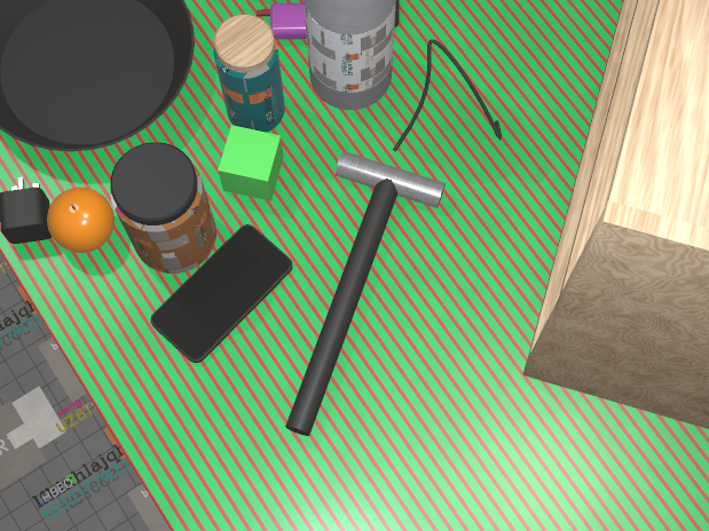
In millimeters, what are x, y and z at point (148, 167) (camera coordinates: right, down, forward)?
(-188, -89, 1105)

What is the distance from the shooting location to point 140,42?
130.5cm

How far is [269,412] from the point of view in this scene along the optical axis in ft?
3.851

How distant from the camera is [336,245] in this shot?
48.48 inches

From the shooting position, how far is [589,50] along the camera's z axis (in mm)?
1305

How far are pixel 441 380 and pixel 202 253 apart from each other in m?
0.268

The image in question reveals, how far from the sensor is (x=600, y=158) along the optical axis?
1.030m

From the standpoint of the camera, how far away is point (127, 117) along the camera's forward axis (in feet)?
4.186

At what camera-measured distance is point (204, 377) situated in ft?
3.890

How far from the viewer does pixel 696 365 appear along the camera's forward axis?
1.006 m

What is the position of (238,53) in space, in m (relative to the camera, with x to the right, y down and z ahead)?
(-0.109, -0.199, 1.138)

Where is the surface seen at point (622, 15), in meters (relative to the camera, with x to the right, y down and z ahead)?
(0.288, -0.268, 1.302)

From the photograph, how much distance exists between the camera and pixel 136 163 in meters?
1.106
